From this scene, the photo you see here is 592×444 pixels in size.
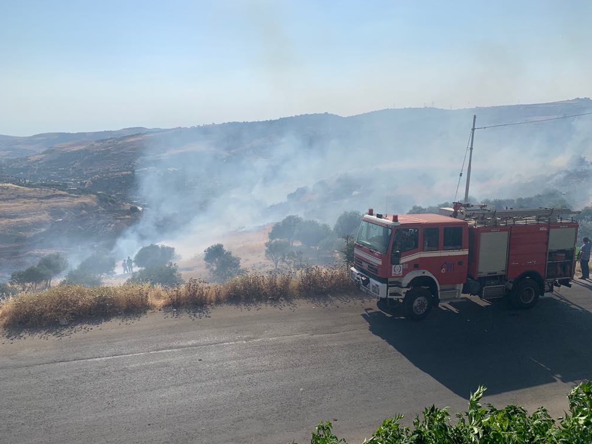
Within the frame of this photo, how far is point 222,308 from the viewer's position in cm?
1016

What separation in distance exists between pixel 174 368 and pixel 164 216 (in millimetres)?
45079

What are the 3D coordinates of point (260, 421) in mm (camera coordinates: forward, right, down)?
(6007, -499, 2810)

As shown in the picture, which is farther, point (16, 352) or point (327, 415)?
point (16, 352)

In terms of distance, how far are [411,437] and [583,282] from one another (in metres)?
12.1

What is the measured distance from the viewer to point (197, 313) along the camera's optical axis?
9.79 meters

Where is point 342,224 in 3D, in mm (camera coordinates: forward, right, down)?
(35390, 3823, 258)

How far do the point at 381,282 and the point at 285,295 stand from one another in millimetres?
2695

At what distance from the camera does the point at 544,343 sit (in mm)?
8583

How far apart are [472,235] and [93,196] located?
45834mm

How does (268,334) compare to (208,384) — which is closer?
(208,384)

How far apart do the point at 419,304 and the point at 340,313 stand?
181 cm

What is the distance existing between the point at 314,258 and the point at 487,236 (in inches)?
790

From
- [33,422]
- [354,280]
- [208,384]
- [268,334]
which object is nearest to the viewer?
[33,422]

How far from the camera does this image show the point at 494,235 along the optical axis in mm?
10010

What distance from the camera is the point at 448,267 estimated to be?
9792 millimetres

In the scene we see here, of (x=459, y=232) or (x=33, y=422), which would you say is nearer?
(x=33, y=422)

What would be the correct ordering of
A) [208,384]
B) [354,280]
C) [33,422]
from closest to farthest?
[33,422] < [208,384] < [354,280]

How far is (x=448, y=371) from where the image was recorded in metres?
7.45

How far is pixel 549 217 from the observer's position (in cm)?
1057

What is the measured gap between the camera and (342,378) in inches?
282

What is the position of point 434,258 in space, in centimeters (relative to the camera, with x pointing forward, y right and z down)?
(969, 316, 84)

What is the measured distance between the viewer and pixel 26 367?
7.22 metres
